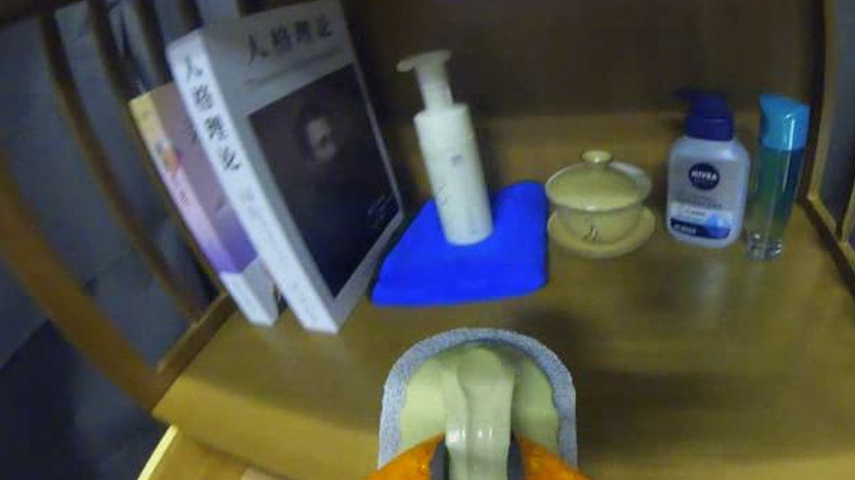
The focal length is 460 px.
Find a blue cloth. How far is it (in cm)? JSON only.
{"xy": [431, 272], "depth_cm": 34.5}
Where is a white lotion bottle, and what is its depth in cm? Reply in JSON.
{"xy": [444, 122], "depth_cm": 32.3}
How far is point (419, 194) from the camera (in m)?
0.471
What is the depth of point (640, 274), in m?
0.331
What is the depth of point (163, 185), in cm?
29.8
